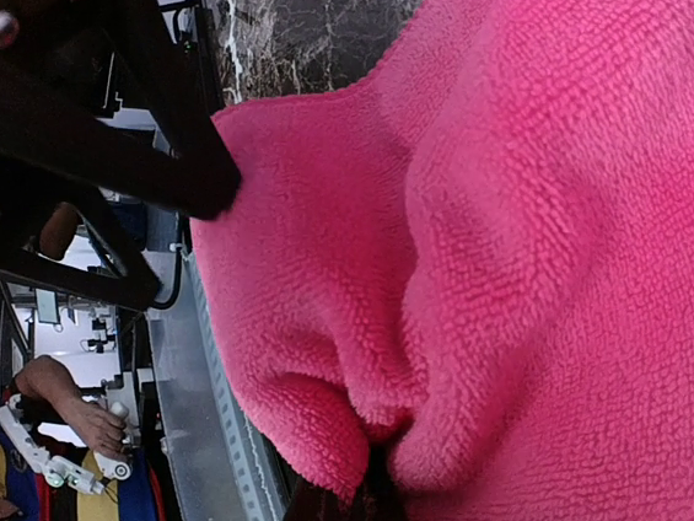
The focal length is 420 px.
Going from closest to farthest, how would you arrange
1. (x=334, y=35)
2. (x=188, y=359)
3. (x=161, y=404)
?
(x=334, y=35), (x=188, y=359), (x=161, y=404)

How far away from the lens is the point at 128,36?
0.263 feet

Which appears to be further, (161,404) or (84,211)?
(161,404)

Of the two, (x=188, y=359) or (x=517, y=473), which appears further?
(x=188, y=359)

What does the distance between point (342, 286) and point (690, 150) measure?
0.205 ft

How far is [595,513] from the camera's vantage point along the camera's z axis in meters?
0.05

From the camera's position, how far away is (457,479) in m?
0.07

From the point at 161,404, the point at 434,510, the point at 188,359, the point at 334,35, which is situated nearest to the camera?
the point at 434,510

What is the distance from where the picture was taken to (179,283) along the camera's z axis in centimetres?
34.4

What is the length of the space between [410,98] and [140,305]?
0.12 meters

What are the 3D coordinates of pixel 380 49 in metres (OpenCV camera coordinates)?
(0.011, -0.066, 0.121)

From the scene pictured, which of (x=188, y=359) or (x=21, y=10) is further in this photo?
(x=188, y=359)

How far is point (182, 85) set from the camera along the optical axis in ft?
0.29

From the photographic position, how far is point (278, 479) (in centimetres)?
19.5

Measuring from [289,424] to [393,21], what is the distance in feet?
0.38

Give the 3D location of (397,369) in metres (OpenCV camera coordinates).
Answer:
(0.009, 0.019, 0.070)

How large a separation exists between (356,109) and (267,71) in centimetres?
12.1

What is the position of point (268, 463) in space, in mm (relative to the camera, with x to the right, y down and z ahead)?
(-41, 106, 201)

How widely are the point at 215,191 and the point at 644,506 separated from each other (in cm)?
10.2

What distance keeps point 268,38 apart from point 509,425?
21.2 cm

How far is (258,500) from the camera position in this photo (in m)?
0.21

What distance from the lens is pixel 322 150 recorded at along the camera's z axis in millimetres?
97

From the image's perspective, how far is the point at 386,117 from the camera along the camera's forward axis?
0.331 ft
